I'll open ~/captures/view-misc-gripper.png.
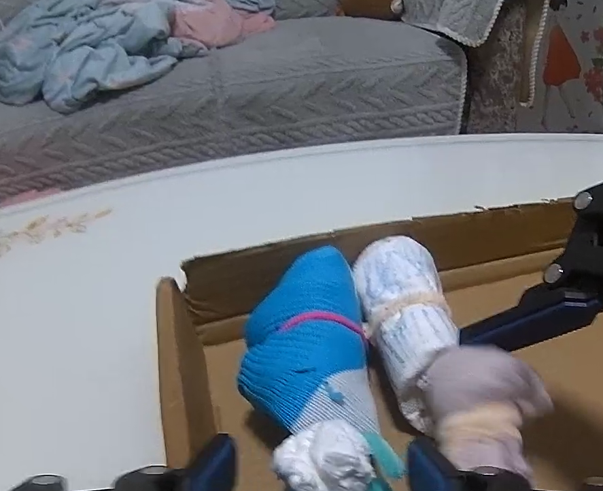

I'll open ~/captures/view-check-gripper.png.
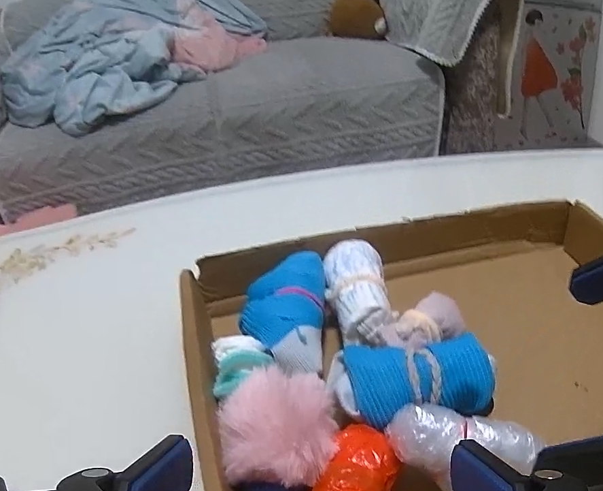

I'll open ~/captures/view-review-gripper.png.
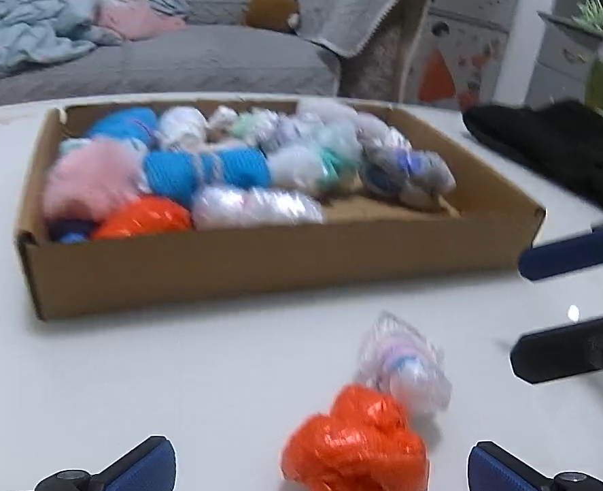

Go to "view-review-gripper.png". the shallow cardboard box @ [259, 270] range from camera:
0.271 metres.
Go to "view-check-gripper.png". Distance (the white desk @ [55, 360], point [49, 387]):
0.028 metres.
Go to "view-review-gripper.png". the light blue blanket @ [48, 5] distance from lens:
1.161 metres.
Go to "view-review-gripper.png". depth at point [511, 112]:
0.590 metres.
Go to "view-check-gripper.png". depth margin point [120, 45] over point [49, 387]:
0.859 metres.
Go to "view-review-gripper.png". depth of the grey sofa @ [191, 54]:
1.263 metres.
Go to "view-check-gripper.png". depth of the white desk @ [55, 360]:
0.355 metres.
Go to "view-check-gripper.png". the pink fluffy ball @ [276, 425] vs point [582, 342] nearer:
The pink fluffy ball @ [276, 425].
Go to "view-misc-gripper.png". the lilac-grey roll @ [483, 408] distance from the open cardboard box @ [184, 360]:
0.115 metres.
